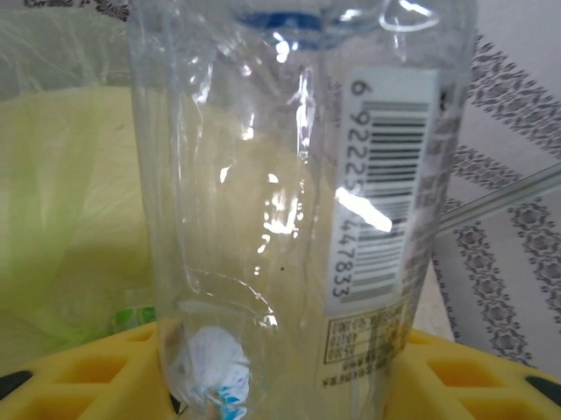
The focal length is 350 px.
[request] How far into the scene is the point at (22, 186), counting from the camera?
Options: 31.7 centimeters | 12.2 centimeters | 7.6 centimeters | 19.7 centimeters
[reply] 19.7 centimeters
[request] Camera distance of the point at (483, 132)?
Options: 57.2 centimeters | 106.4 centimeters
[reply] 57.2 centimeters
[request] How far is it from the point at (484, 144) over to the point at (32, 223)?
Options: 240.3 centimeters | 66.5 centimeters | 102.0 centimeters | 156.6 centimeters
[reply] 66.5 centimeters
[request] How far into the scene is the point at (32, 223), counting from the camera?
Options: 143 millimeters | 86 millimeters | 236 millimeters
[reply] 236 millimeters
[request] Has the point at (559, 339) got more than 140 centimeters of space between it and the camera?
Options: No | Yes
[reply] No
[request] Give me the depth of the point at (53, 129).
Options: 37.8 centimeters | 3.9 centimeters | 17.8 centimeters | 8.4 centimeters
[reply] 17.8 centimeters
